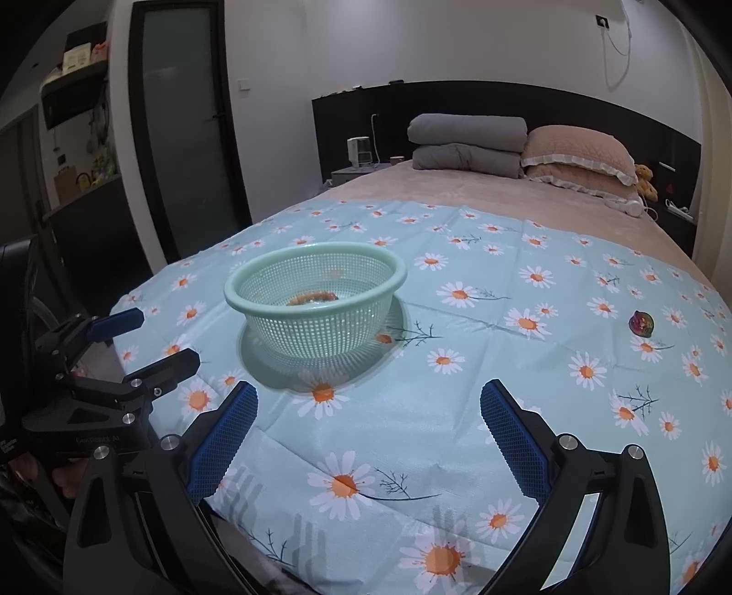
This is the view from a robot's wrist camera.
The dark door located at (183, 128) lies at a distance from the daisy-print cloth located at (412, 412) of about 73 inches.
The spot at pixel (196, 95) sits 44 inches from the camera.
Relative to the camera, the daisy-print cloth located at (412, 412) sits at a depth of 9 inches.
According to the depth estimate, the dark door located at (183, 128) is 46 inches from the camera.
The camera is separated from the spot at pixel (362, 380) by 11 inches.
